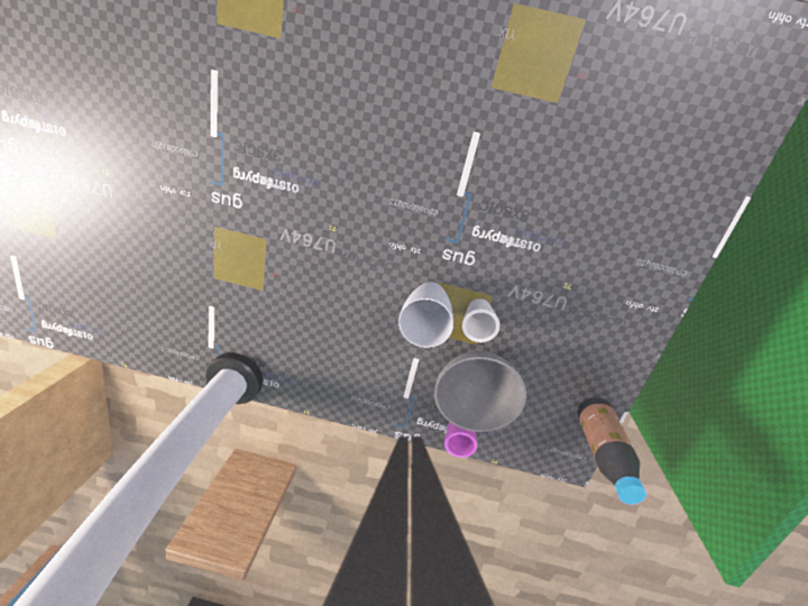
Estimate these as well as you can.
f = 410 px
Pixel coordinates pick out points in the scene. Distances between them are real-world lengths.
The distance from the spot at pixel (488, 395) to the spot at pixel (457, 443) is 95 millimetres.
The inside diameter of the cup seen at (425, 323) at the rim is 64 millimetres.
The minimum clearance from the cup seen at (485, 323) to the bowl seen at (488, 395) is 17 millimetres.
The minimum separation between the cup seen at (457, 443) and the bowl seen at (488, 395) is 16 millimetres.
